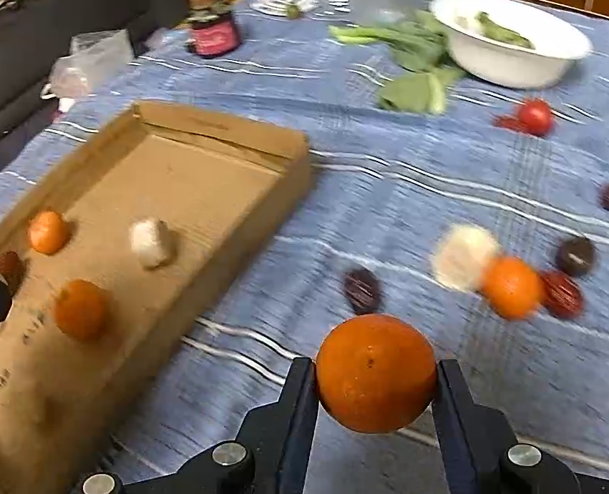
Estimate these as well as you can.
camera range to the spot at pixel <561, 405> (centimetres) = 17
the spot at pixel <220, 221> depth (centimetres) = 30
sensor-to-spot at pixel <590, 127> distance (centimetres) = 30
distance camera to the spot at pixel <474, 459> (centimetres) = 7
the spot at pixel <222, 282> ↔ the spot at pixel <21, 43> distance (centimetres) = 117
